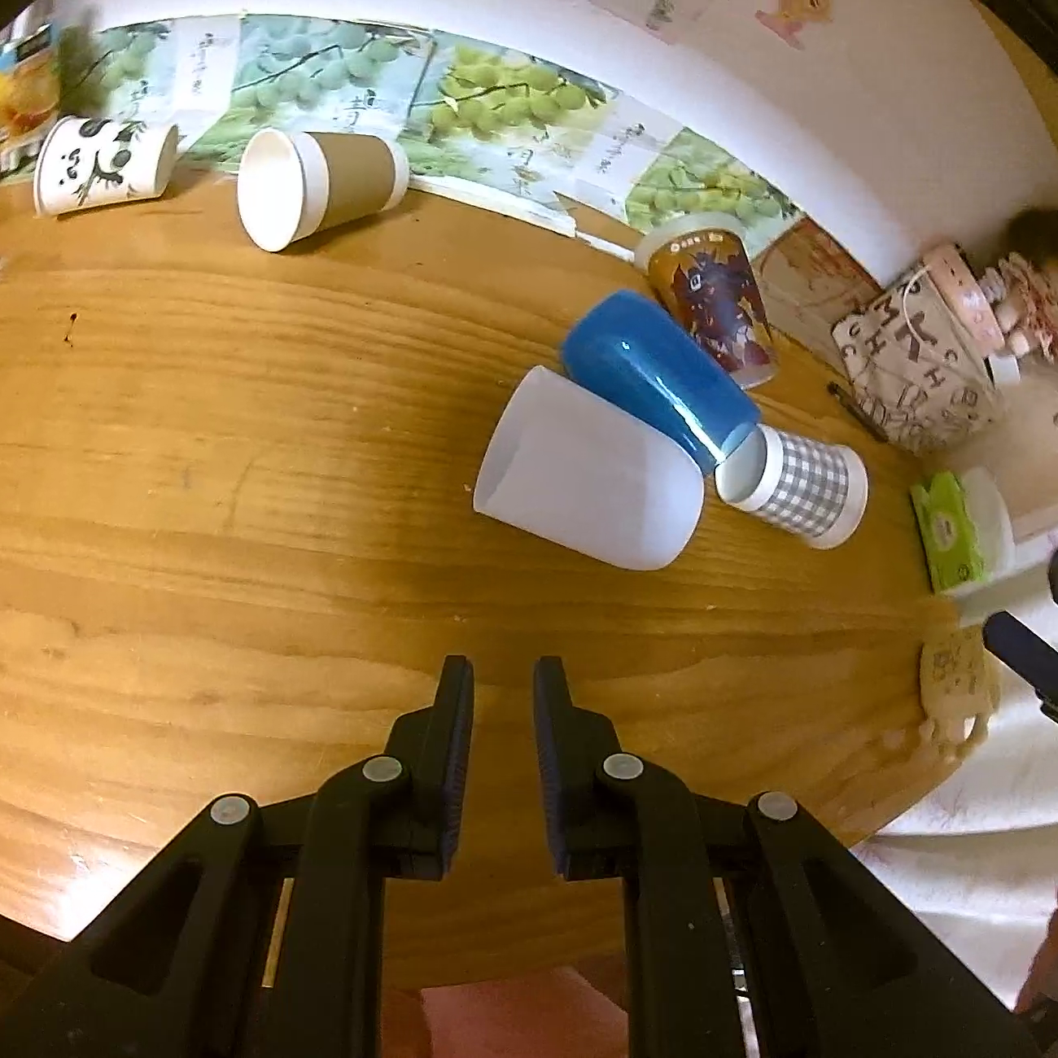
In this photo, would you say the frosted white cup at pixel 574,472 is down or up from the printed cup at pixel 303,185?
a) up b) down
b) down

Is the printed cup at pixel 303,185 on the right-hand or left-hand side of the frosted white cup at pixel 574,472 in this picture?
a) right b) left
b) left

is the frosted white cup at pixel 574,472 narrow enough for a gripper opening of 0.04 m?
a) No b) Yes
a) No

